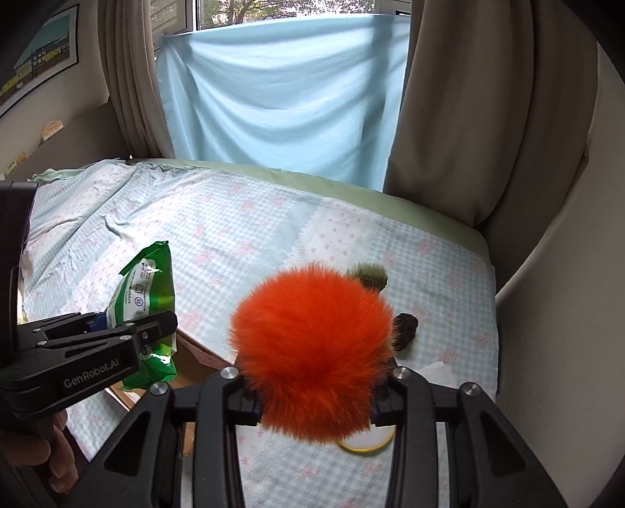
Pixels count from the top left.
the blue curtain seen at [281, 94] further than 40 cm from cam yes
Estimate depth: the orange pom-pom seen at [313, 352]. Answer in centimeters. I'd estimate 8 cm.
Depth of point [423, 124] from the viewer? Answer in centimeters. Maybe 52 cm.
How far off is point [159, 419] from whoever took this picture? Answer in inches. The depth is 2 in.
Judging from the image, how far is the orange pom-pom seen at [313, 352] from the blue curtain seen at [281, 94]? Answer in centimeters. I get 103 cm.
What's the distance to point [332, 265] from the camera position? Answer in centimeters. Estimated at 55 cm.
